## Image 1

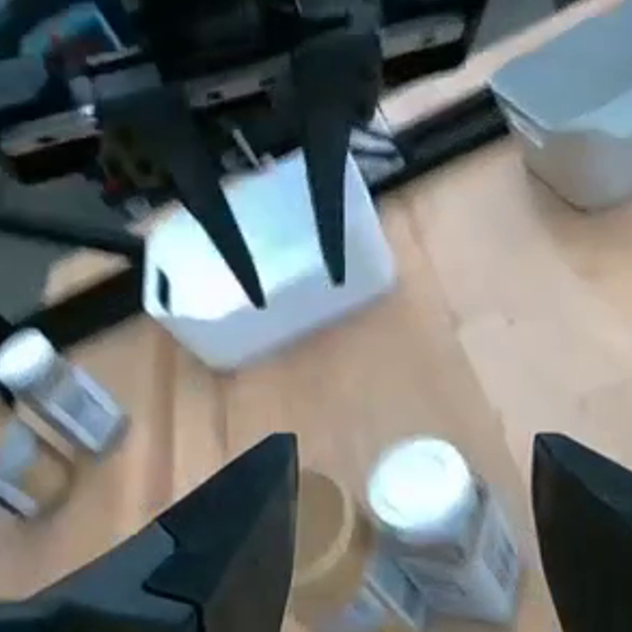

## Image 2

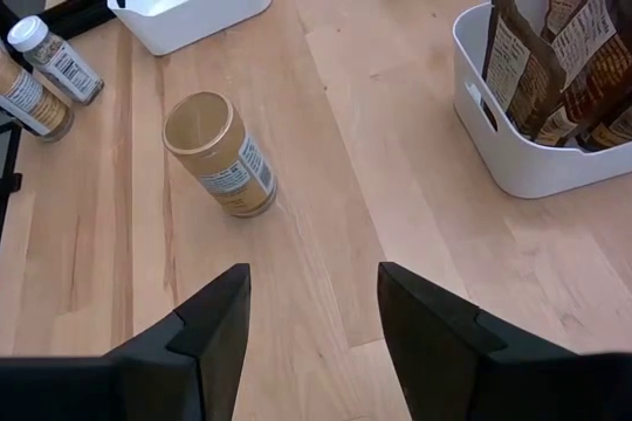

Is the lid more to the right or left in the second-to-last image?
Left
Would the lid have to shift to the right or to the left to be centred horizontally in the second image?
Right
